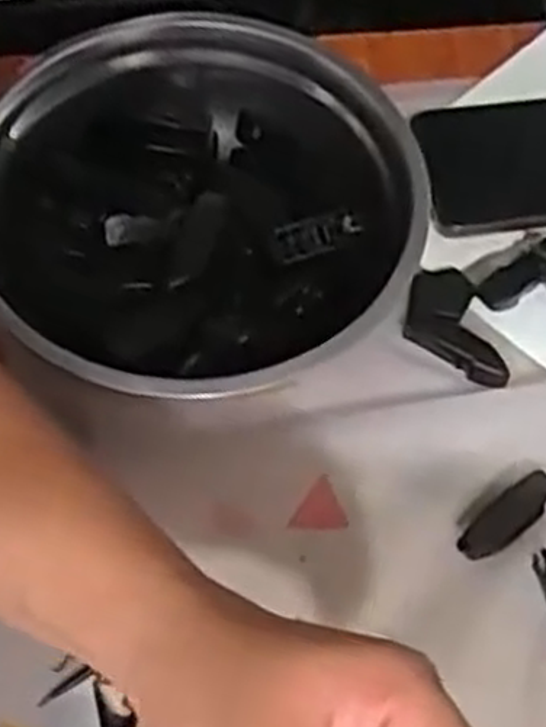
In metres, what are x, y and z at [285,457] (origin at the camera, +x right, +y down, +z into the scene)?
(0.006, 0.042, 0.458)

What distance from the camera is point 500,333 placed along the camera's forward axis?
49.7cm

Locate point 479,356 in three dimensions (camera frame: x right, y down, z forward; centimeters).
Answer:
(9.6, -0.3, 48.7)

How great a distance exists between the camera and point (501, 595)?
1.460ft

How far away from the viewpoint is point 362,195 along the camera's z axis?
0.501 meters

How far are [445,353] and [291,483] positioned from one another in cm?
9.9

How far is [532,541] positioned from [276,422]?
12.2 centimetres

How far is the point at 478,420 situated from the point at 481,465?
0.83 inches

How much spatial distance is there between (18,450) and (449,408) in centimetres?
22.0

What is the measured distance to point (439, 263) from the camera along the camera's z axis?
1.695ft

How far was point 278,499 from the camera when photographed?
46.1 centimetres

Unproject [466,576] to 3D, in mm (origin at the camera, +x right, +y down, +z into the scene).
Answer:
(84, 93, 452)

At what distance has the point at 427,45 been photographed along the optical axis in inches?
23.24

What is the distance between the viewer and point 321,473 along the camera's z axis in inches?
17.94

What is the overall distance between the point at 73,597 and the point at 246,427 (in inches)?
7.01

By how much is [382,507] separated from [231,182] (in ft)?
0.541

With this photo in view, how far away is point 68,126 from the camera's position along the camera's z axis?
485 mm

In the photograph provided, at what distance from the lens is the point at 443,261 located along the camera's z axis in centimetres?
51.6
